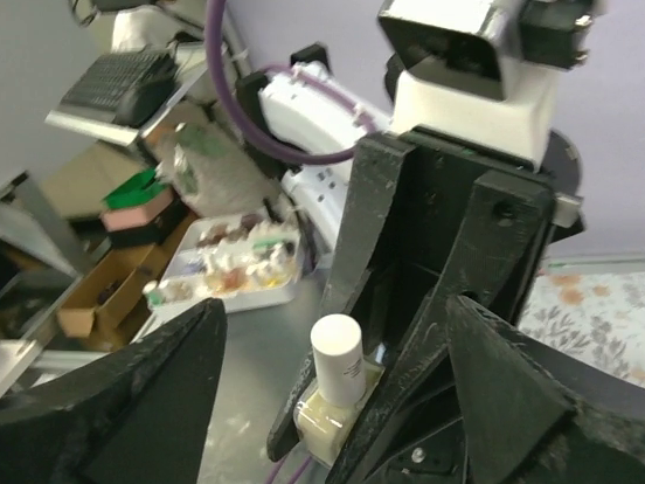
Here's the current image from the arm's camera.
Operator: Is the bottle near (334, 399) inside 2 cm of the manipulator's finger tips?
Robot: no
